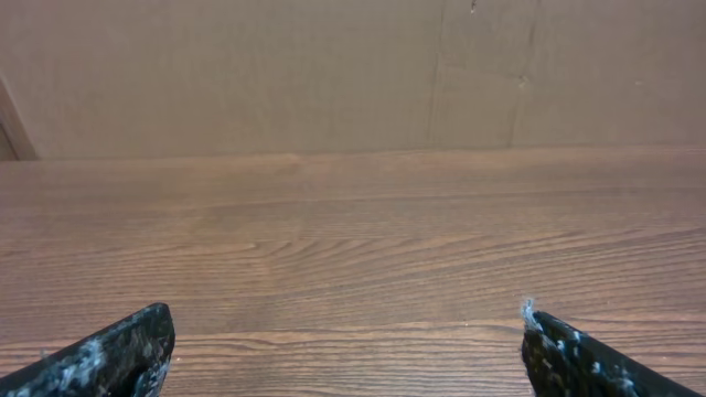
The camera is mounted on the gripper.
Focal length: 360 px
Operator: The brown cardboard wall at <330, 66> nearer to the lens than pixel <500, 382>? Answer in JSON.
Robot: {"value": false}
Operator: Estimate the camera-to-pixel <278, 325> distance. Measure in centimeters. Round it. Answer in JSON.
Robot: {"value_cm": 30}
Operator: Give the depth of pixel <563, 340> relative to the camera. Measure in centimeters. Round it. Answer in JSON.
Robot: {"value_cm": 8}
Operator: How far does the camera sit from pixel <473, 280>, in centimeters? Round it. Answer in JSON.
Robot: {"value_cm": 35}
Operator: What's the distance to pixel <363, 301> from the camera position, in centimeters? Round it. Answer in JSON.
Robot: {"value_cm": 32}
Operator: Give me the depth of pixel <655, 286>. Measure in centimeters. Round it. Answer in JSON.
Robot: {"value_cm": 34}
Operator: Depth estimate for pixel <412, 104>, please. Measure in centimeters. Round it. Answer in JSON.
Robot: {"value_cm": 59}
